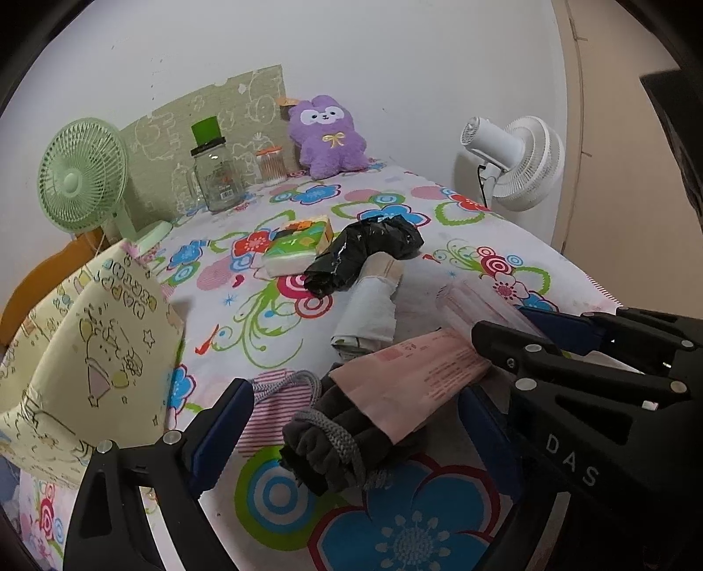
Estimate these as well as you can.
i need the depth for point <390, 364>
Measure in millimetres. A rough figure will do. Close to 110 mm.
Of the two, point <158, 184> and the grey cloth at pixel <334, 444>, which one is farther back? Point <158, 184> is the farther one.
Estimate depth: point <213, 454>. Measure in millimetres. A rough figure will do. Depth: 72 mm.
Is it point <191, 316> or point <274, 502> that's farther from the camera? The more distant is point <191, 316>.
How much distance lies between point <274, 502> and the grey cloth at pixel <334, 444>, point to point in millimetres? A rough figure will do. ~56 mm
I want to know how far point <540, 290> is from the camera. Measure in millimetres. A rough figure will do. It's 173 mm away.
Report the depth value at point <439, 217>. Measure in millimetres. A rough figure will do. About 276 mm from the camera.
